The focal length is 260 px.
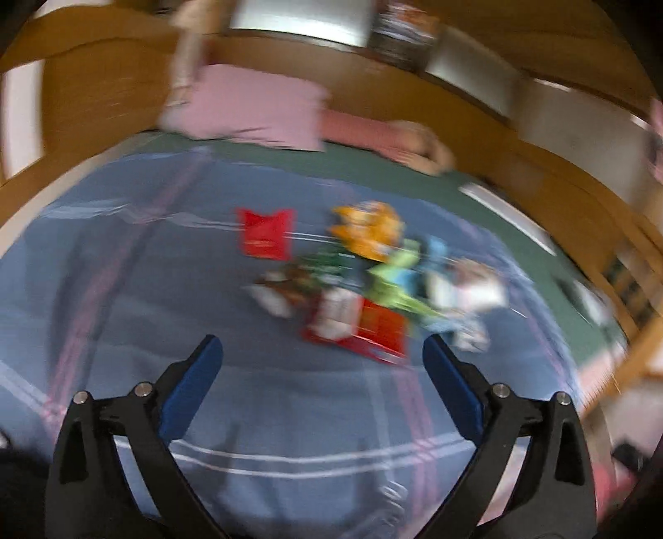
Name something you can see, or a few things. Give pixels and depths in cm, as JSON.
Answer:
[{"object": "red box", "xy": [379, 328], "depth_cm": 24.1}, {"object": "red wrapper", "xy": [265, 239], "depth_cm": 31.1}, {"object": "orange bag", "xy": [369, 230], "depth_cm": 33.4}, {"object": "paper cup", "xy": [477, 286], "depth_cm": 25.1}, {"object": "blue striped blanket", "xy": [124, 315], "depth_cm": 20.0}]

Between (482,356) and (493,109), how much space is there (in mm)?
1717

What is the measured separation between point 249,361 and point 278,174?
448mm

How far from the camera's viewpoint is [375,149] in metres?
0.976

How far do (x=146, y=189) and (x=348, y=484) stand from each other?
0.523 m

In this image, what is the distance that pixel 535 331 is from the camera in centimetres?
33.2

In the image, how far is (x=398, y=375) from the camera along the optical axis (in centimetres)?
23.2

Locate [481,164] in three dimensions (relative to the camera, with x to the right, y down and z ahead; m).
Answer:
(1.102, -0.698, 1.387)

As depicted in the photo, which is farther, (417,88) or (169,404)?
(417,88)

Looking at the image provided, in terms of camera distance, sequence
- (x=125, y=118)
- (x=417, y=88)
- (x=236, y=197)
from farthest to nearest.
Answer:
(x=417, y=88), (x=125, y=118), (x=236, y=197)

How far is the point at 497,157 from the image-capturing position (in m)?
1.345

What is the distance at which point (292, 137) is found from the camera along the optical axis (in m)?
0.737

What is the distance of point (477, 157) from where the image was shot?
1354 mm

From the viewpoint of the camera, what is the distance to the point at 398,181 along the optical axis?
0.745m

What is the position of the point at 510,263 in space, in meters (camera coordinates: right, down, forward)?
(0.469, -0.010, 0.501)

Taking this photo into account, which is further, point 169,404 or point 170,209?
point 170,209

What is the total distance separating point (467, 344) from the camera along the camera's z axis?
0.265 meters

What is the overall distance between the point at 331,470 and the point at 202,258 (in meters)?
0.269
